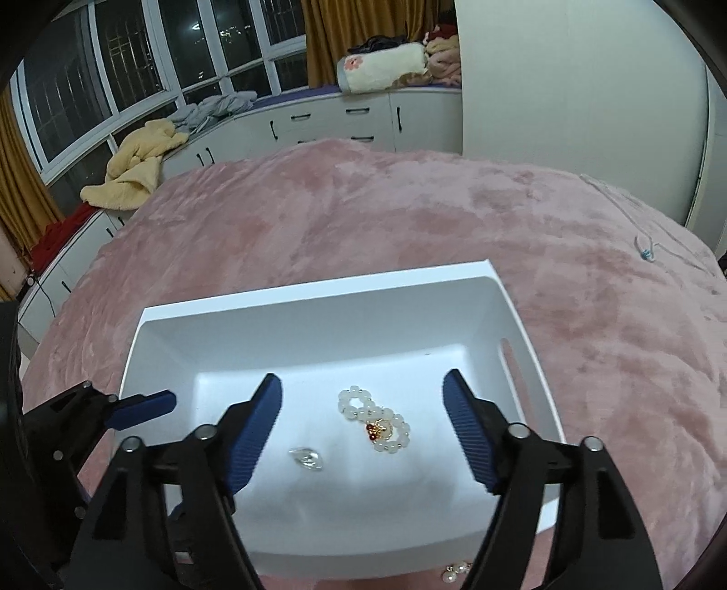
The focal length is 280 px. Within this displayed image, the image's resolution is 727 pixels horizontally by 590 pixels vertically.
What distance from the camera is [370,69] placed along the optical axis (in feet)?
3.183

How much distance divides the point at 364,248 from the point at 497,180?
303 mm

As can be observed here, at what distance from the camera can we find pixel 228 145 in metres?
1.458

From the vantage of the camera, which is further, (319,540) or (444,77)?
(444,77)

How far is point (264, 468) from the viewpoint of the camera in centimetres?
20.0

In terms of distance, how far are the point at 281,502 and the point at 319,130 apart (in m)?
1.650

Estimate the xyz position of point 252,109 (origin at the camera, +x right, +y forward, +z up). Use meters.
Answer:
(-0.715, 1.381, 1.243)

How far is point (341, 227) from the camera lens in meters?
0.371

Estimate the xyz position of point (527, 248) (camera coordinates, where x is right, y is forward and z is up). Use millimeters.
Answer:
(213, 314, 69)

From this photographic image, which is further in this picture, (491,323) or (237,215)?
(237,215)

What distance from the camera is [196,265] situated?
312mm

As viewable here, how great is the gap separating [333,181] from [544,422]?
0.455 meters

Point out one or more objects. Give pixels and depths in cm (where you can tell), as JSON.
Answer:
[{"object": "white plastic bin", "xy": [314, 295], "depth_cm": 18.5}, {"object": "thin cord", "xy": [647, 256]}]

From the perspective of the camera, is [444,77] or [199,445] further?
[444,77]

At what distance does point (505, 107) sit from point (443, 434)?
3.410 feet

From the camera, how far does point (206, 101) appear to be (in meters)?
1.341

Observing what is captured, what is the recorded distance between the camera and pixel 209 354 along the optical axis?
8.86 inches

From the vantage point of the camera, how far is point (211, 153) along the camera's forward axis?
4.446 feet
